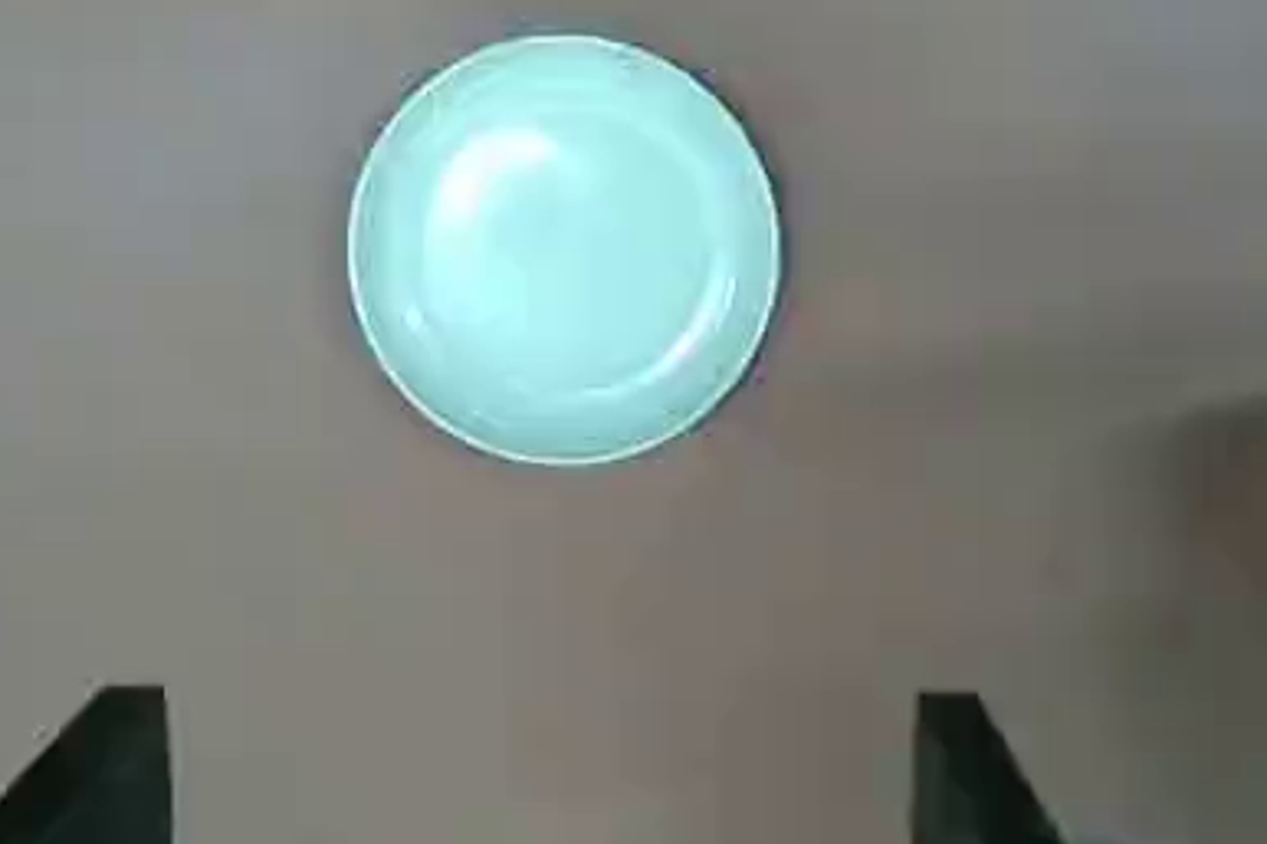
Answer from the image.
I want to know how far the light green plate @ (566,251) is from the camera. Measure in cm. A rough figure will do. 60 cm.
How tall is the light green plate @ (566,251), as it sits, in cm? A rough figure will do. 2 cm.
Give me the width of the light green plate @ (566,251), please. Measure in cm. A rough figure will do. 20 cm.
